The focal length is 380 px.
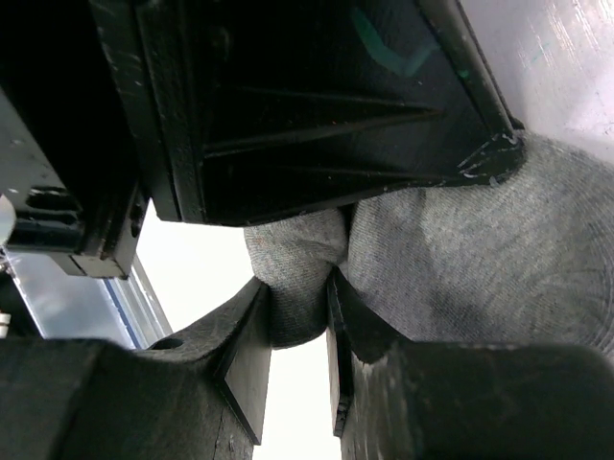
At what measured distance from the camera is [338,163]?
89 millimetres

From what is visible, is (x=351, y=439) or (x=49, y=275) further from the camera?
(x=49, y=275)

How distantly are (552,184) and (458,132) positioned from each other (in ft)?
0.11

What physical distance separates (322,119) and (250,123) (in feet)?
0.04

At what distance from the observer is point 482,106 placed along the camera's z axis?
0.249 ft

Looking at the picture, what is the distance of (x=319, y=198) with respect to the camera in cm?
8.8

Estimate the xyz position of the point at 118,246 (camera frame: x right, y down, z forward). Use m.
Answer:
(-0.034, 0.003, 0.066)

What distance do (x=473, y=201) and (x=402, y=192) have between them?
0.02 meters

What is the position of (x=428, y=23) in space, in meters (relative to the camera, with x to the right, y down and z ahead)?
(0.018, -0.033, 0.060)

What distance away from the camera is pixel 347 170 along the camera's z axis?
0.09m

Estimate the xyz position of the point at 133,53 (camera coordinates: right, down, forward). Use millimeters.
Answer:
(-23, -22, 47)

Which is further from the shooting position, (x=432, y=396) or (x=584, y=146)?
(x=584, y=146)

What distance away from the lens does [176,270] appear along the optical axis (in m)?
0.26

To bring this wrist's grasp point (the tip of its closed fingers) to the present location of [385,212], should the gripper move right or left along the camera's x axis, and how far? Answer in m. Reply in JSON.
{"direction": "right", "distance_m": 0.028}

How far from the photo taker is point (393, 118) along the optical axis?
0.246 feet

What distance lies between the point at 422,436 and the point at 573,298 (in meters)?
0.09

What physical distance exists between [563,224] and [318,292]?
7.6 cm

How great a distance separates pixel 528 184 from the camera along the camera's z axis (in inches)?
3.93

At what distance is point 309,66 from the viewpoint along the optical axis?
0.07m

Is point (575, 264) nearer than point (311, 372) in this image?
Yes

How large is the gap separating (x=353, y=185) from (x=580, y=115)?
0.189 ft

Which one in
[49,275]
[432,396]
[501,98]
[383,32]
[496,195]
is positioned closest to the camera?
[432,396]

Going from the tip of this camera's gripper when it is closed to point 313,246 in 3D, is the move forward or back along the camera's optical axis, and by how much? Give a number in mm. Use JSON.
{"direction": "back", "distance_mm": 24}

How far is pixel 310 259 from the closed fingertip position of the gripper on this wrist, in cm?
2.5

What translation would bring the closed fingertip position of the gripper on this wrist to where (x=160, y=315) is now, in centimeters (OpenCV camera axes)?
(-11.9, 5.2, 15.3)

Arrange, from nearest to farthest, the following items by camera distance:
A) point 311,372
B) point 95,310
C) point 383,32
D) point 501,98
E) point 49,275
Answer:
1. point 383,32
2. point 501,98
3. point 311,372
4. point 95,310
5. point 49,275

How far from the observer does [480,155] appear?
0.09 meters
